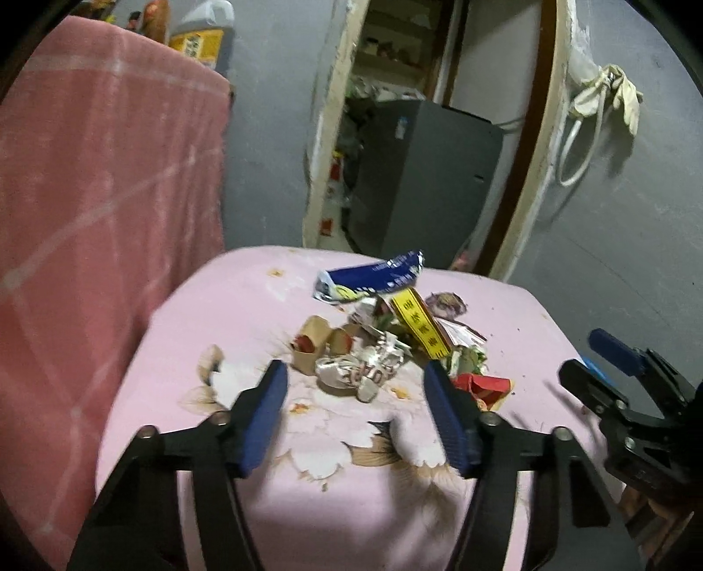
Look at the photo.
Q1. Does the pink table @ (229, 308) lie beyond 0.32 metres of the camera?
A1. No.

Q2. Does the spot at (362, 192) lie beyond 2 metres of the camera?
A2. No.

Q3. Does the spot at (276, 413) lie beyond 0.04 metres of the camera?
A3. Yes.

Q4. Does the spot at (368, 165) lie beyond 2 metres of the camera?
A4. No.

